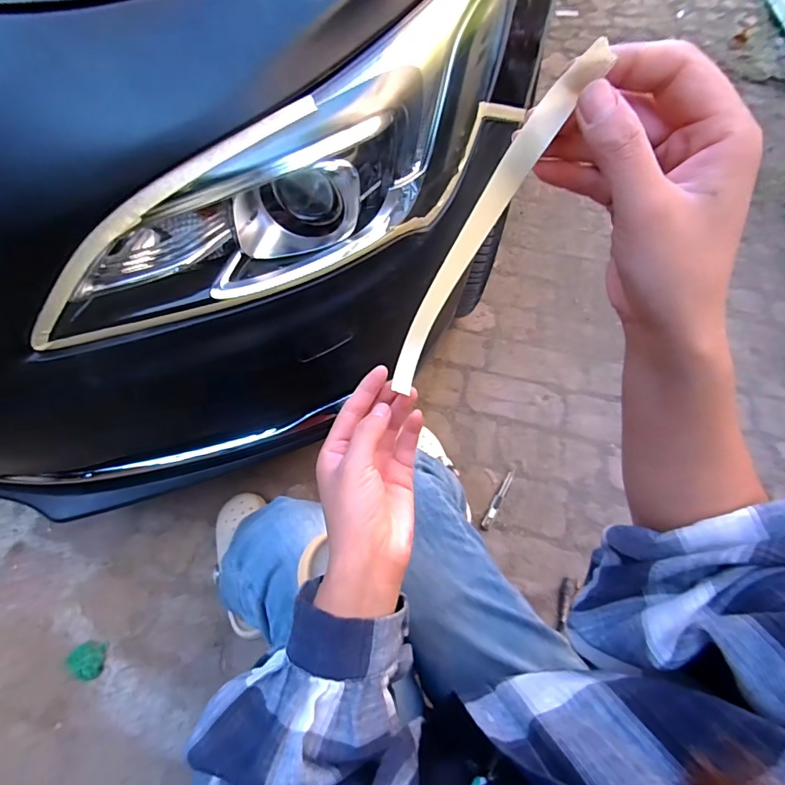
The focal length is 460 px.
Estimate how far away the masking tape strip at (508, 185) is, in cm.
27.2
